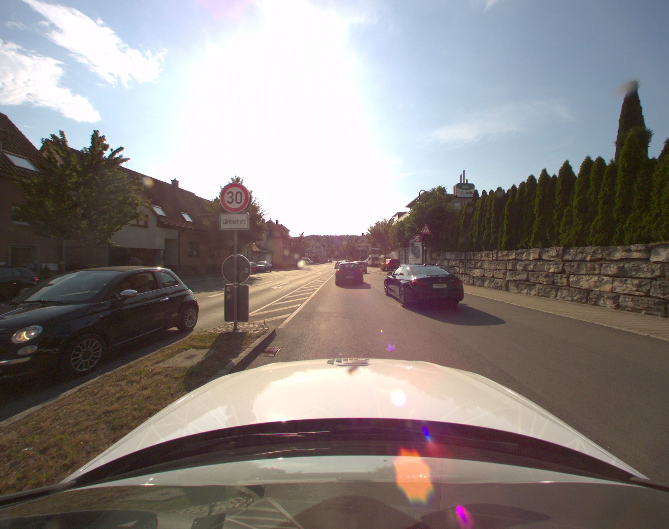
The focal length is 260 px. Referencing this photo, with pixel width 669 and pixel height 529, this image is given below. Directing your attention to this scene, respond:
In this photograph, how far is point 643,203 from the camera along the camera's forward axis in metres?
7.08

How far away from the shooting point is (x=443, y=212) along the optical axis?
20.8m

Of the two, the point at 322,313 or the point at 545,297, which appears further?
the point at 545,297

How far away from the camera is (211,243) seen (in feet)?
93.5

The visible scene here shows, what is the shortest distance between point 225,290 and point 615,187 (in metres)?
16.9

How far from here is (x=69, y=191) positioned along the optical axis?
46.5 feet

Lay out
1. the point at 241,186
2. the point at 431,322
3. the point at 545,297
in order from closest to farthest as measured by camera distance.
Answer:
the point at 241,186 → the point at 431,322 → the point at 545,297

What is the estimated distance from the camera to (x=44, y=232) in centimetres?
1585

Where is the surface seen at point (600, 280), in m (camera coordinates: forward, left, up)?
(7.59, -8.05, -0.47)

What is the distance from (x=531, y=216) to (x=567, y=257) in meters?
2.79

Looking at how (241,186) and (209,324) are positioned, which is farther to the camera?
(209,324)

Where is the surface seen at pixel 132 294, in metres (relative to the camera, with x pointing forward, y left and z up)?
(4.44, 3.32, -0.48)

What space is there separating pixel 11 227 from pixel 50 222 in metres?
2.70

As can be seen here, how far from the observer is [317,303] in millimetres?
9617

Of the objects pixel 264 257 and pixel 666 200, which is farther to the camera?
pixel 264 257

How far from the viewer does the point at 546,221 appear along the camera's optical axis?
10.3m

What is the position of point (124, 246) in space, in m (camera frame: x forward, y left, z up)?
(20.70, 16.12, 1.35)

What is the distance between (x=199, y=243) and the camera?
29351 mm

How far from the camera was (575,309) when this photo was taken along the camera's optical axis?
7.18 m

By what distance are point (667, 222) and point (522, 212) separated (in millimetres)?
5305

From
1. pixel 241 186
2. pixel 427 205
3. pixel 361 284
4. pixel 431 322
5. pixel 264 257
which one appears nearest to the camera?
pixel 241 186

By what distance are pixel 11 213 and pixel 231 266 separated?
70.5ft

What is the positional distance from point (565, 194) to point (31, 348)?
47.7ft
